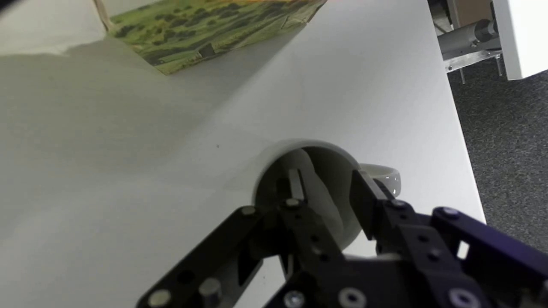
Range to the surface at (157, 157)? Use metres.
~0.271 metres
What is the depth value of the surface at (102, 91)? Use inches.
~10.2 inches
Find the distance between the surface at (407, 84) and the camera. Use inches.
~11.3 inches
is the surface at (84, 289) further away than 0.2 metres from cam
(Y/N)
Y
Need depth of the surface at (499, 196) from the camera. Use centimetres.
~146.3 centimetres
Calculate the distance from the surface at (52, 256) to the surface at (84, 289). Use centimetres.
~4.1 centimetres
